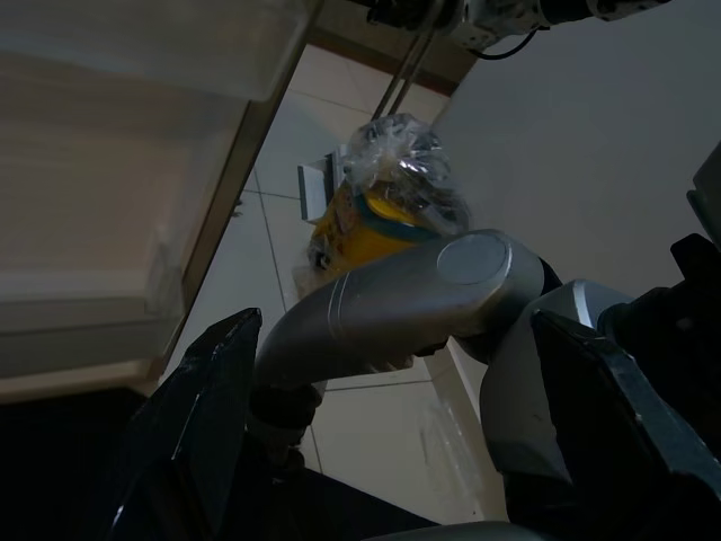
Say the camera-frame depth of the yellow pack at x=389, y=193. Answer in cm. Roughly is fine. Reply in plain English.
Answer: 100 cm, roughly.
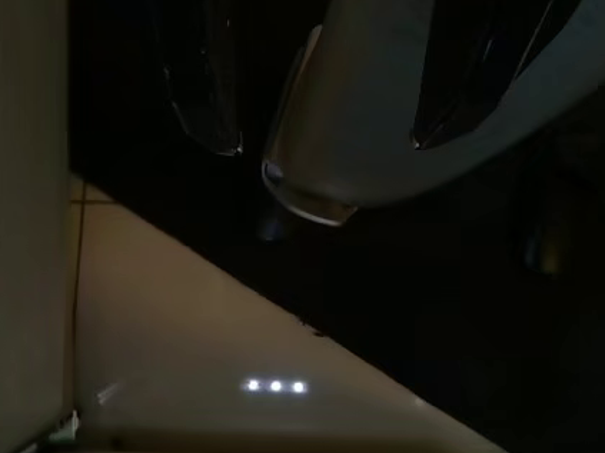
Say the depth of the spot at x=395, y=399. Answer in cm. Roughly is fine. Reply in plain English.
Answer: 62 cm, roughly.
